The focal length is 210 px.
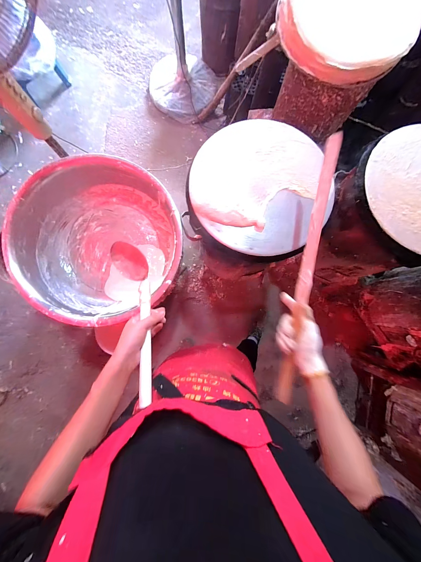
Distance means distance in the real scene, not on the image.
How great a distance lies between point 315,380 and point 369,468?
141 millimetres

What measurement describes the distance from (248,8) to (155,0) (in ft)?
3.76

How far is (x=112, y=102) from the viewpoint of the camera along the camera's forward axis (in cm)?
151.4

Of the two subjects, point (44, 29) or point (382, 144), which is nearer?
point (382, 144)

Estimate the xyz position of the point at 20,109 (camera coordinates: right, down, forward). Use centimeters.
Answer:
(-54.7, -49.3, 61.8)

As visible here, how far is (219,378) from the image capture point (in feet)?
1.56

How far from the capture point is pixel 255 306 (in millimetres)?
1354

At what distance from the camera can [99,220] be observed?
0.81m

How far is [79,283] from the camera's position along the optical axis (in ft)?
2.59

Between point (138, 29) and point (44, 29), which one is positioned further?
point (138, 29)

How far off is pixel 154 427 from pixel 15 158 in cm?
192.0

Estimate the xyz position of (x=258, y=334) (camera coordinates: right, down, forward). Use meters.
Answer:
(0.272, 0.303, 1.214)

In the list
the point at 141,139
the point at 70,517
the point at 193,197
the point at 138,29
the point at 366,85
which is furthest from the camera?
the point at 138,29

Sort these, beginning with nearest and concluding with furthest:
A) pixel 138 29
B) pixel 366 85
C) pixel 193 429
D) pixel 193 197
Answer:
pixel 193 429
pixel 193 197
pixel 366 85
pixel 138 29

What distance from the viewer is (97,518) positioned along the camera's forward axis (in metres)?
0.16

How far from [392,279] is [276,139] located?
823mm

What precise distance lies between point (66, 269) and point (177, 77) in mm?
1484

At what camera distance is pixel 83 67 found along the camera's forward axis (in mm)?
1530

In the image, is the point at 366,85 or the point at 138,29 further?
the point at 138,29

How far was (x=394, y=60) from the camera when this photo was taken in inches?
22.68

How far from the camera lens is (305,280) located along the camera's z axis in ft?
1.49

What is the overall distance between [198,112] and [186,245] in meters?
0.90

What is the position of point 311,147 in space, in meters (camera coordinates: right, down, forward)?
(0.267, -0.350, 0.565)
